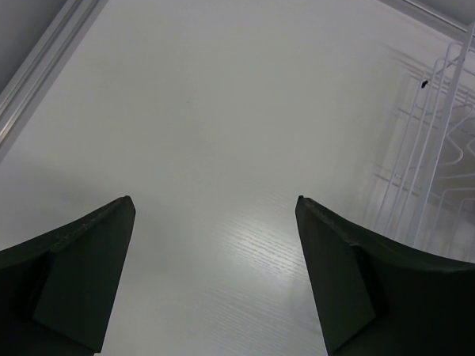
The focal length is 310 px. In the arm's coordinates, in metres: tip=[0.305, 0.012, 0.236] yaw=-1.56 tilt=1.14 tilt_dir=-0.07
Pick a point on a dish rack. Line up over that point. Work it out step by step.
Dish rack: pixel (428, 205)
Spot straight below the gripper: (187, 232)
Offset right in the image ≈ 0.326 m
Offset up in the image ≈ 0.033 m
Image right, in the arm's axes = (cos(yaw), sin(yaw)) = (cos(-1.56), sin(-1.56)) = (0.011, -1.000)
Image up, in the arm's axes = (-sin(yaw), cos(yaw)) = (1.000, 0.011)
Move = offset right × image right + offset up × image up = 0.326 × (0.011, -1.000) + 0.033 × (1.000, 0.011) = (0.037, -0.326) m
New position = tip + move = (0.305, 0.012) + (0.037, -0.326) = (0.342, -0.314) m
Distance to move = √(0.037² + (-0.326)²) = 0.328 m
Lined up already (within 0.02 m)? 0.328 ≥ 0.02, so no
